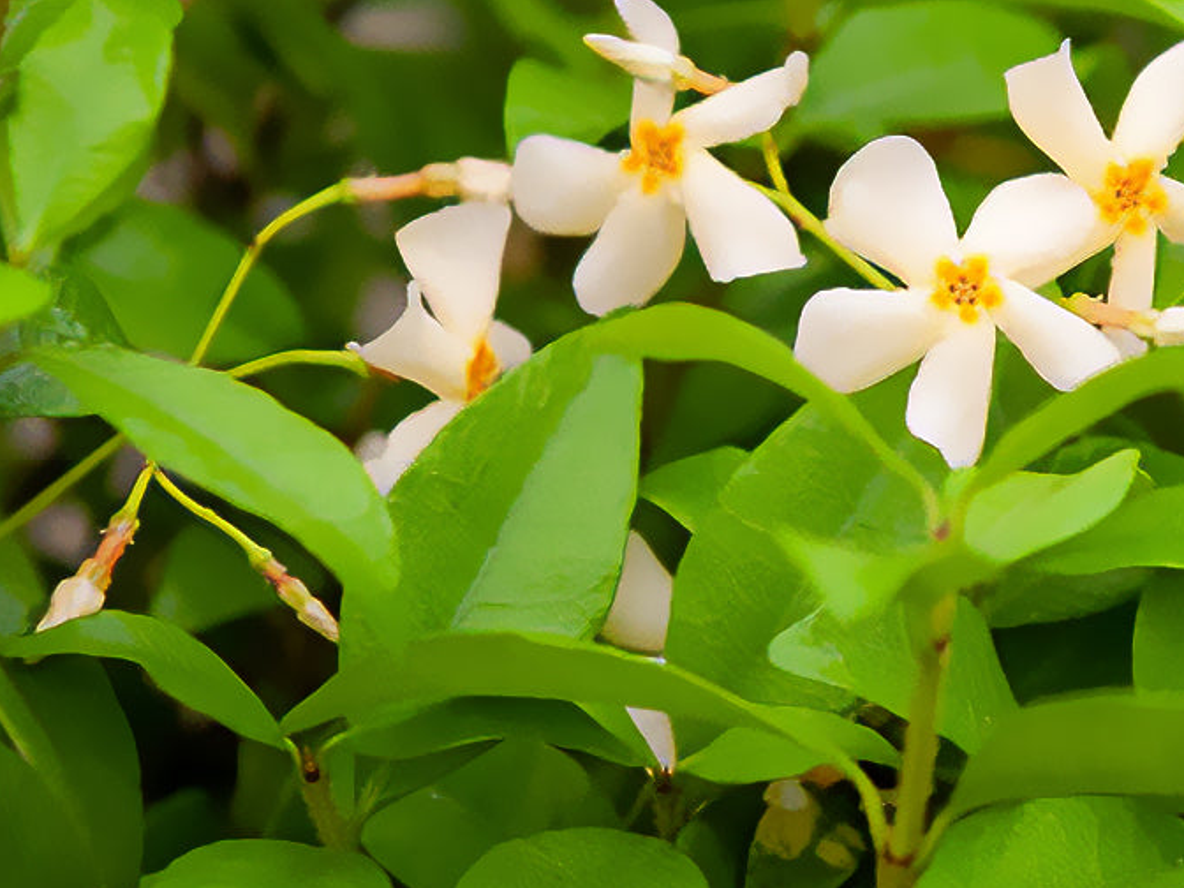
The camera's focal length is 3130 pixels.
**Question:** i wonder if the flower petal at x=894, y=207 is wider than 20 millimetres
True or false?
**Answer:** False

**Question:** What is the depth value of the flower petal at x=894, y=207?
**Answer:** I'd estimate 217 millimetres.

